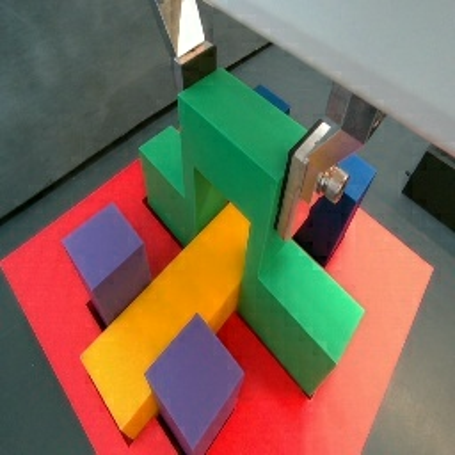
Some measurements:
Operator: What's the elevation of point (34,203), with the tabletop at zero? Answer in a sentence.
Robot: Its height is 0.0 cm.
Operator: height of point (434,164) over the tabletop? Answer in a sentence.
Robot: It's 4.2 cm up.
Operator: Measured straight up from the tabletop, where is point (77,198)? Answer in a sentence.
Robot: Its height is 0.0 cm.
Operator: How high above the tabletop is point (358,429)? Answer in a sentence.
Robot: It's 5.3 cm up.
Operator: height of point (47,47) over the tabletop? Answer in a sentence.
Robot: Its height is 7.7 cm.
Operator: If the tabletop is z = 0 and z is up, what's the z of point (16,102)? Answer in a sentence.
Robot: It's 5.7 cm up.
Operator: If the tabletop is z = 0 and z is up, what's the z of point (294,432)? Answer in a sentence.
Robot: It's 5.3 cm up.
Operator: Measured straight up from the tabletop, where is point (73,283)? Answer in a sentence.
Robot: Its height is 5.4 cm.
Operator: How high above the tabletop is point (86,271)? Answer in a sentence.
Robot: Its height is 10.8 cm.
